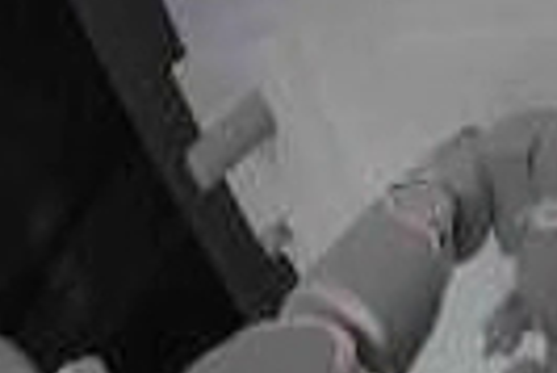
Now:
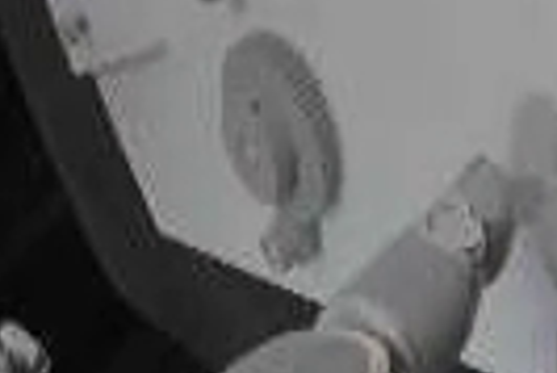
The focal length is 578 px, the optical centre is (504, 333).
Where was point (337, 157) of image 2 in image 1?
out of view
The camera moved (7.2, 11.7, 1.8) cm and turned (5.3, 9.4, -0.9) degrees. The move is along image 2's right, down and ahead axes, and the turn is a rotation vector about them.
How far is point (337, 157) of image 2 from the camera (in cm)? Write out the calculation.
In image 1: out of view, so can't triangulate
Estimated depth ≈ 19.9 cm
